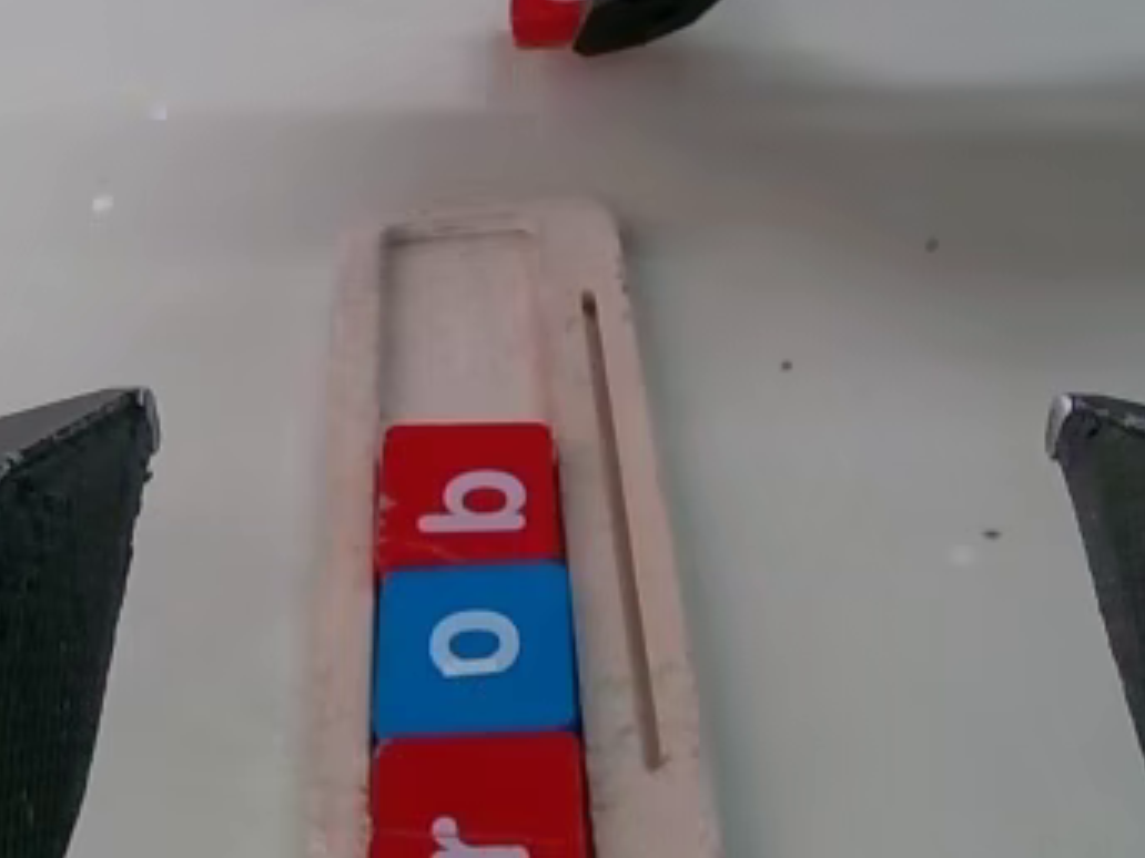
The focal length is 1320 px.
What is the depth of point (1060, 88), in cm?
30.6
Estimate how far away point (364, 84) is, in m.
0.32
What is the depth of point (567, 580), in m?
0.21
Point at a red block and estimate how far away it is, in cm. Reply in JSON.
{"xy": [474, 816], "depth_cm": 18.0}
